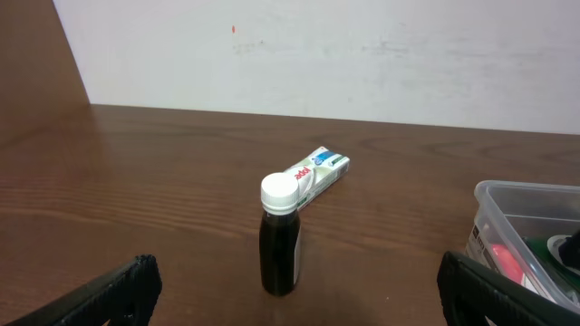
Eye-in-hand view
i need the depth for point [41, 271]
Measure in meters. 0.287 meters
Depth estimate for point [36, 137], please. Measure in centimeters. 52.7 centimeters
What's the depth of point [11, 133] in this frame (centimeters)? 50.9 centimeters
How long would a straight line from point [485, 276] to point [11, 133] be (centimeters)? 69.7 centimeters
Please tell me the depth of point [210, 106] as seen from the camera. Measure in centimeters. 63.8 centimeters
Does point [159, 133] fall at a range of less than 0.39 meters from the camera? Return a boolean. false
